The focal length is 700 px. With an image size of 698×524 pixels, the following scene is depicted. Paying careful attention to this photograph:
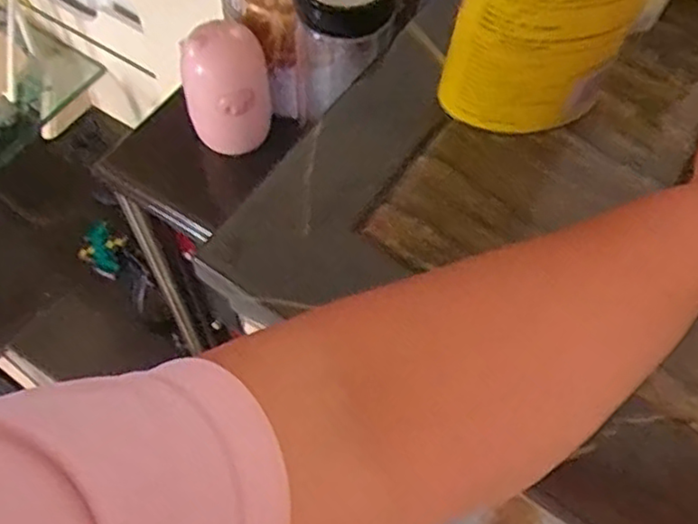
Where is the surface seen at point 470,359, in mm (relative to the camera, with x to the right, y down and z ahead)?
(47, 38, 272)

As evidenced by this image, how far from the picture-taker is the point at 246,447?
22.5 cm

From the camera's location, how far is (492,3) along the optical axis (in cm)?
33.6

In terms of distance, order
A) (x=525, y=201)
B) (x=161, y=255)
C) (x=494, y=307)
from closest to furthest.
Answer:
(x=494, y=307) → (x=525, y=201) → (x=161, y=255)

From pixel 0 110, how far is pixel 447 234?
1.063 m

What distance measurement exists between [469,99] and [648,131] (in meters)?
0.118

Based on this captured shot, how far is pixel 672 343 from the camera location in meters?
0.321

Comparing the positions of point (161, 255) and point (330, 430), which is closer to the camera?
point (330, 430)

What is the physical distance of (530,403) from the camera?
0.281m

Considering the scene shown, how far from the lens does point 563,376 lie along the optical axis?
28.5 centimetres

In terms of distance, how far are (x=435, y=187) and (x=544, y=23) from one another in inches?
3.96

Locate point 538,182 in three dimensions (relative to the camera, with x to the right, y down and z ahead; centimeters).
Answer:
(11.0, -4.6, 40.4)

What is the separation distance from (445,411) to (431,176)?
158 mm

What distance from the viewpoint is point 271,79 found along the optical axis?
55.0 cm

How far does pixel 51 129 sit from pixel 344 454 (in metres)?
1.161

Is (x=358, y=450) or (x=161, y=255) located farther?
(x=161, y=255)

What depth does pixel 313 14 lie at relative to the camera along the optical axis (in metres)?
0.436

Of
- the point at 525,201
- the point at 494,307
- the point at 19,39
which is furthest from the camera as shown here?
the point at 19,39

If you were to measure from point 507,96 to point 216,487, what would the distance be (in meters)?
0.264

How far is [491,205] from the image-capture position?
1.285 ft

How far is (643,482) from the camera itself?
1.054ft

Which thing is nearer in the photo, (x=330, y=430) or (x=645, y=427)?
(x=330, y=430)

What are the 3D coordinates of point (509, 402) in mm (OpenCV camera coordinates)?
(64, 56, 278)
